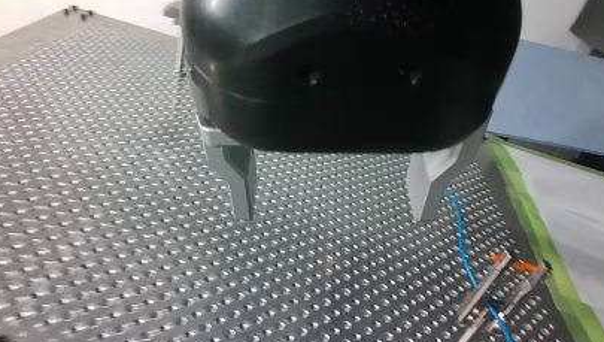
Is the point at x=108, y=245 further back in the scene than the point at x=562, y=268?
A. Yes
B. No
B
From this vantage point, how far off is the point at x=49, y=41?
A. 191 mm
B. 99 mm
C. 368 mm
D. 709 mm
D
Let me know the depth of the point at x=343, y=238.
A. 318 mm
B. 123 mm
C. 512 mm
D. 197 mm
C
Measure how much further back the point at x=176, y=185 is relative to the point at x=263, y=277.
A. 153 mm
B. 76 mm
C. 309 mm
B
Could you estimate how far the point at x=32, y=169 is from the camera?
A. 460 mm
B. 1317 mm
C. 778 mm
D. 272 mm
A
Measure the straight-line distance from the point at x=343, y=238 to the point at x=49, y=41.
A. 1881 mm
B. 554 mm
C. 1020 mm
B
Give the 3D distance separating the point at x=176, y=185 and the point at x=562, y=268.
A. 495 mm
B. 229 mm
A
